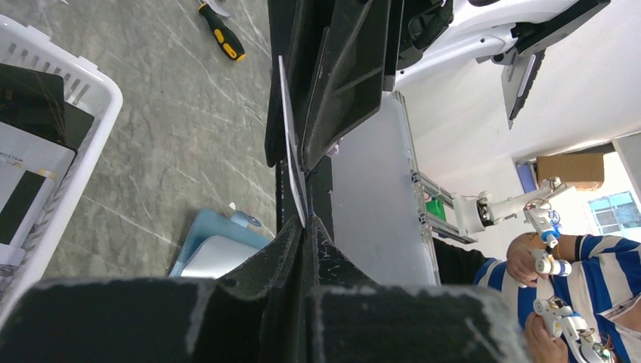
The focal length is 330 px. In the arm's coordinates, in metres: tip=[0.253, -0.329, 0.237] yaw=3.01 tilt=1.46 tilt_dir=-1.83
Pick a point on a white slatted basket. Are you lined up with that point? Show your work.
White slatted basket: at (27, 49)
Spot straight below the gripper: (118, 287)
Gap right in the picture: about -0.126 m
Gap up in the picture: about 0.154 m
Picture right, in the arm's axes = (cos(yaw), sin(yaw)) = (cos(3.01), sin(3.01)) = (-0.991, 0.131)
Picture up, in the arm's axes = (-sin(yaw), cos(yaw)) = (-0.131, -0.991)
Move = gap right * picture right + gap up * picture up = -0.126 * (-0.991, 0.131) + 0.154 * (-0.131, -0.991) = (0.105, -0.169) m
New position = tip + move = (0.253, -0.329) + (0.105, -0.169) = (0.358, -0.498) m
Length of the move = sqrt(0.105^2 + (-0.169)^2) = 0.199 m
Lined up (within 0.02 m)? 0.199 >= 0.02, so no
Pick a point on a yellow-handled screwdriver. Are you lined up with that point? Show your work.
Yellow-handled screwdriver: at (227, 41)
Spot straight below the gripper: (118, 287)
Gap right in the picture: about 0.036 m
Gap up in the picture: about 0.339 m
Picture right, in the arm's axes = (cos(yaw), sin(yaw)) = (cos(3.01), sin(3.01)) = (-0.991, 0.131)
Picture up, in the arm's axes = (-sin(yaw), cos(yaw)) = (-0.131, -0.991)
Move = gap right * picture right + gap up * picture up = 0.036 * (-0.991, 0.131) + 0.339 * (-0.131, -0.991) = (-0.080, -0.331) m
New position = tip + move = (0.253, -0.329) + (-0.080, -0.331) = (0.173, -0.660) m
Length of the move = sqrt((-0.080)^2 + (-0.331)^2) = 0.341 m
Lined up (within 0.02 m)? 0.341 >= 0.02, so no
